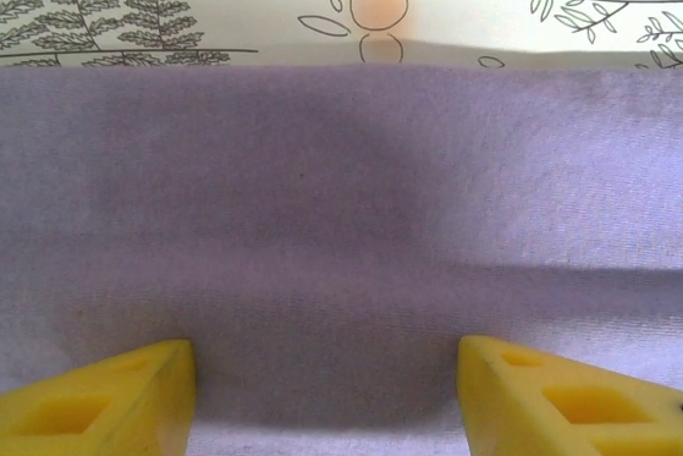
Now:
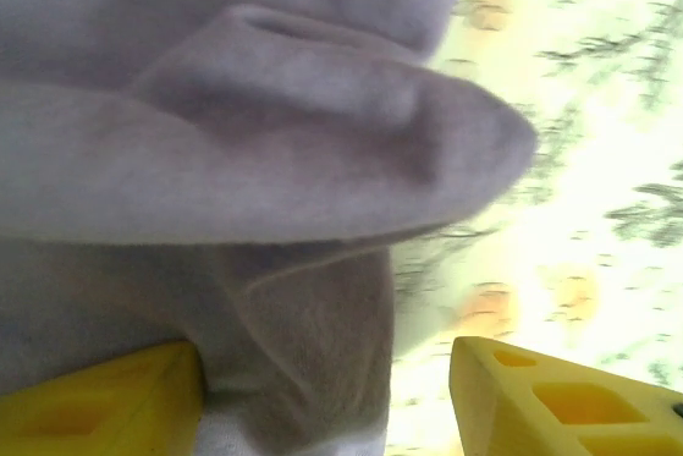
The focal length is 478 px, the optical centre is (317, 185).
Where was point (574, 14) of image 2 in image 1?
out of view
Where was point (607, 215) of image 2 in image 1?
out of view
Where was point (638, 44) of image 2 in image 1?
out of view
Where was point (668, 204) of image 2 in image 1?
out of view
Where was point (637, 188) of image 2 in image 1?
out of view
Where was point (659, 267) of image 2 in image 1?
out of view
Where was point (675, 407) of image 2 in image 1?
on the gripper
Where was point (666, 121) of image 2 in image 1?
out of view
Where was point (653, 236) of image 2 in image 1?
out of view
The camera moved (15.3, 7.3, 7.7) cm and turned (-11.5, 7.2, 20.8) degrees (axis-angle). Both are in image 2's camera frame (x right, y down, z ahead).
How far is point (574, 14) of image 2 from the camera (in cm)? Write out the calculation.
In image 1: out of view, so can't triangulate
Depth by eye: about 10.1 cm
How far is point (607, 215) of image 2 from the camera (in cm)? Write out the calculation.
In image 1: out of view, so can't triangulate
Depth by eye: about 11.4 cm
